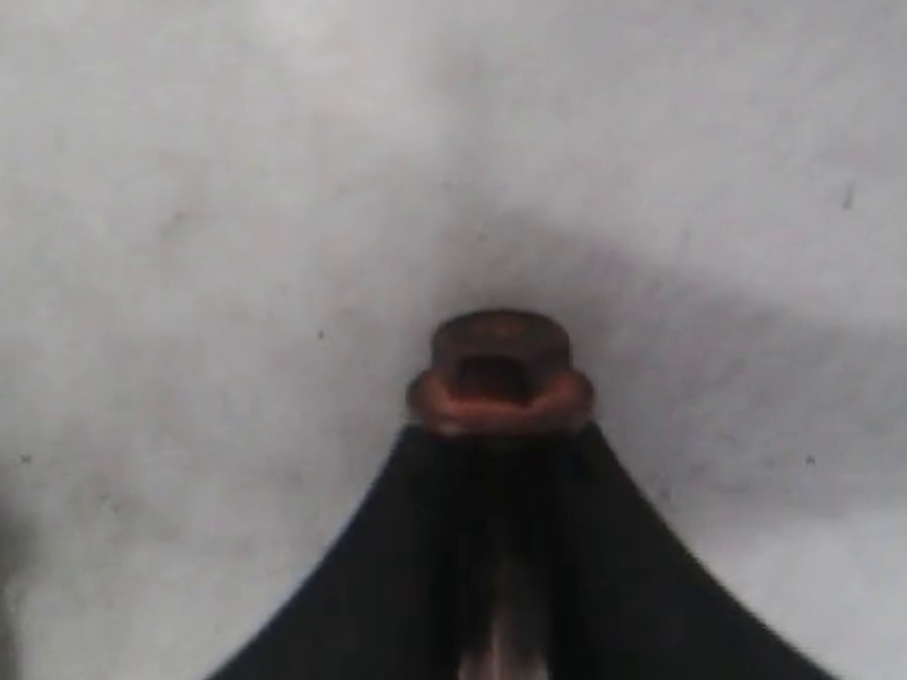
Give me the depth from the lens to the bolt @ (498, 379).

10.4 centimetres

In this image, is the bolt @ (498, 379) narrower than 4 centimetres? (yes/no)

yes

